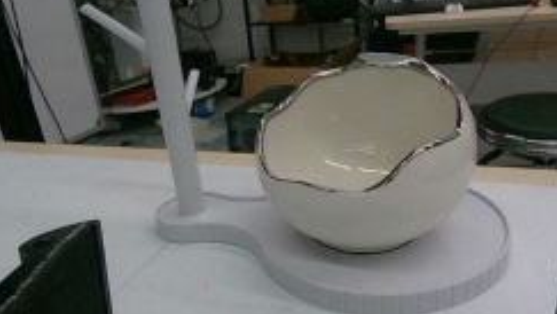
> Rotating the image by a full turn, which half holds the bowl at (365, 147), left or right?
Right
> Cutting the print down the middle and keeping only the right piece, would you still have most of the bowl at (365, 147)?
Yes
